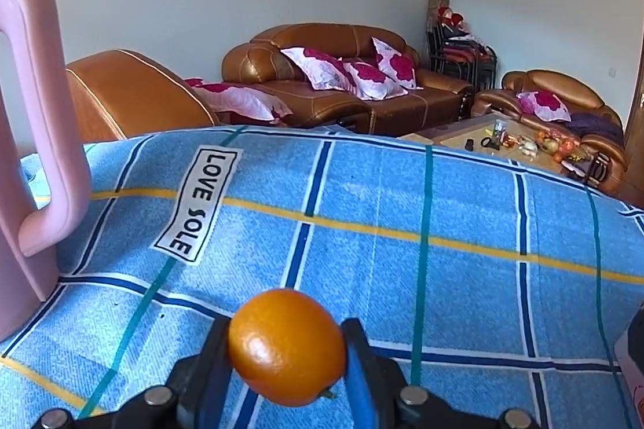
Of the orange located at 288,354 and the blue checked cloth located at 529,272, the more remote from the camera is the blue checked cloth.
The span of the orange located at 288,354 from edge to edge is 3.2 cm.
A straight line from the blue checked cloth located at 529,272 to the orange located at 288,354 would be 20.0 cm long.
